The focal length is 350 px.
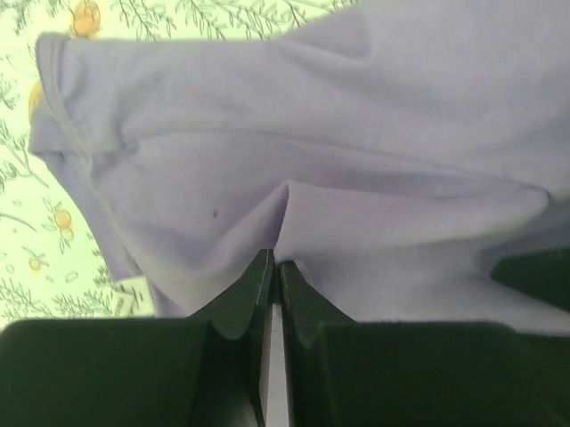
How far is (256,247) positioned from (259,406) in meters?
0.123

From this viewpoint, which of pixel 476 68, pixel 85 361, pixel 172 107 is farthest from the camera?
pixel 172 107

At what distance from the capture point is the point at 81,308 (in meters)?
0.231

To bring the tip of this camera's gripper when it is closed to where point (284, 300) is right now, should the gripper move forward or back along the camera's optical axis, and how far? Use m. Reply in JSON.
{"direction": "back", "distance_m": 0.059}

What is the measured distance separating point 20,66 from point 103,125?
77mm

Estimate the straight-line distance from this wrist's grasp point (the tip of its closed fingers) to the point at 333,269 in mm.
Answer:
47

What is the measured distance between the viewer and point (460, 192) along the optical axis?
16.2cm

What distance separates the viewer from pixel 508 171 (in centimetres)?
15.5

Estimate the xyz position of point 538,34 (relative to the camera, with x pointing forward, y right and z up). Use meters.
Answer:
(0.144, 0.108, 0.076)

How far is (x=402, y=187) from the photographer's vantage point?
0.168m

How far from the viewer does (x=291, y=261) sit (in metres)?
0.127

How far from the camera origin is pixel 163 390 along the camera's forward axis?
0.029 meters

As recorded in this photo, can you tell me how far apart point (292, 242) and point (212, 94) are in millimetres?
84

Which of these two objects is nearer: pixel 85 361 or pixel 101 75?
pixel 85 361

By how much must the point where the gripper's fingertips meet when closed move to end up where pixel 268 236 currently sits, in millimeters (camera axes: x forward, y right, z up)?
(38, -4, 8)

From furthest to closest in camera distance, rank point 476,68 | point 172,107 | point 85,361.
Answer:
point 172,107 → point 476,68 → point 85,361

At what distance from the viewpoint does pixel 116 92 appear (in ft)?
0.593

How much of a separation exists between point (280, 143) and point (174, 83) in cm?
6.3

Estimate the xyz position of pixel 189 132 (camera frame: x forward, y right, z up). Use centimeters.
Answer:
(18.3, -4.7, 4.4)

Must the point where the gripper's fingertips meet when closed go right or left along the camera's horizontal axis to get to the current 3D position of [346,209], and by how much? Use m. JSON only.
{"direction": "right", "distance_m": 0.035}

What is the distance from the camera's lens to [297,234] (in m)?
0.177

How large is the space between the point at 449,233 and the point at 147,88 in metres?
0.166

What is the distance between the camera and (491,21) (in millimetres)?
146

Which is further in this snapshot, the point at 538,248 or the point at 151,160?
the point at 151,160

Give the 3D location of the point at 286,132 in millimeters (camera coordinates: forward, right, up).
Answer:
(172, 4, 41)

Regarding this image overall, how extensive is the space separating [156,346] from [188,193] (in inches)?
6.48

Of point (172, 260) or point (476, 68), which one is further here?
point (172, 260)
